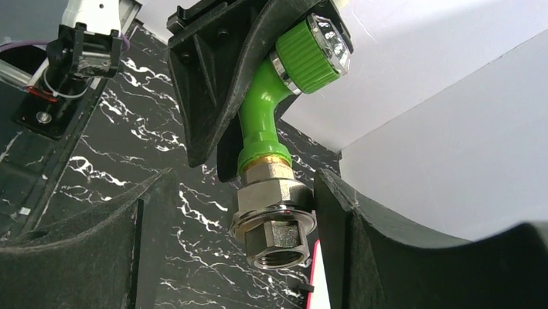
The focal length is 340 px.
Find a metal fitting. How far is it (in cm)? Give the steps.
Pixel: (274, 221)
Endpoints: (263, 268), (286, 164)
Span in the image = sqrt((286 - 263)^2 + (268 - 164)^2) = 107 px
Physical span: about 4.6 cm
Distance = focal length * physical span / span in the image = 340 * 4.6 / 107 = 14.6 cm
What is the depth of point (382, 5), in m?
0.747
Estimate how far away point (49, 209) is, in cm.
45.3
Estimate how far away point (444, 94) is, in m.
0.907
